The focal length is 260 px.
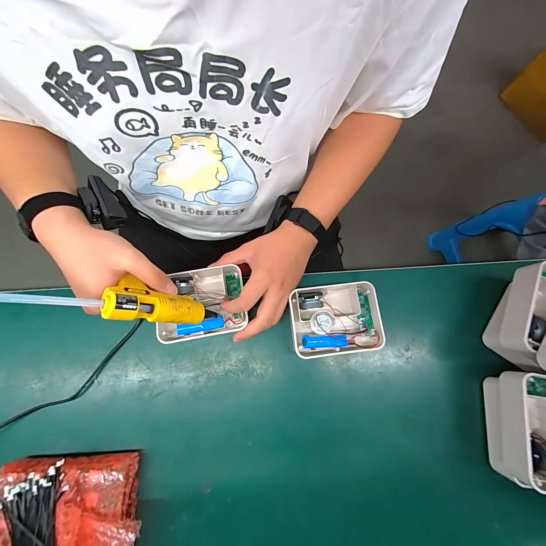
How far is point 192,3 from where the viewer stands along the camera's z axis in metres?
0.19

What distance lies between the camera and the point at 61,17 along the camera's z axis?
0.633 ft

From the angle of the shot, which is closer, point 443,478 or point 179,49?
point 179,49

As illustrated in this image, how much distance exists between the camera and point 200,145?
1.039ft

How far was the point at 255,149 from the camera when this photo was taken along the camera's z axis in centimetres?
31.8

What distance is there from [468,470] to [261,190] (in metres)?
0.51

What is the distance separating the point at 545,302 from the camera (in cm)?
35.6

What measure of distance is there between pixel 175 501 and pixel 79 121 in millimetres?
471

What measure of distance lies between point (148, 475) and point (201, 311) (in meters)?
0.24

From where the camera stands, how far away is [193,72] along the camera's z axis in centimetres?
23.1

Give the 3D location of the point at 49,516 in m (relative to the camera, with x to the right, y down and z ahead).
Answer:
(-0.260, 0.283, 0.305)

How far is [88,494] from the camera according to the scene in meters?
0.33

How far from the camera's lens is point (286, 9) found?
0.655 feet

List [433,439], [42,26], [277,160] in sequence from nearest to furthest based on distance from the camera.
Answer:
[42,26]
[277,160]
[433,439]

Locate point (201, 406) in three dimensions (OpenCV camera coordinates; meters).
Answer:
(-0.105, 0.196, 0.385)

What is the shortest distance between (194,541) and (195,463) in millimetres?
87

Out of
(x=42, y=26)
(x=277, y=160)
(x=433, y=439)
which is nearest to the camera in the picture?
(x=42, y=26)

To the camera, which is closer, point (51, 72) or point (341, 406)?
point (51, 72)

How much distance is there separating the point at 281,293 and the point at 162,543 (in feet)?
1.17

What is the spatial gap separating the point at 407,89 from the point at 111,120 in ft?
1.15

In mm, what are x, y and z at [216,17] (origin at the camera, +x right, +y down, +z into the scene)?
(-43, -192, 198)

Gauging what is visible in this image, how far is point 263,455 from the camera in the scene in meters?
0.37
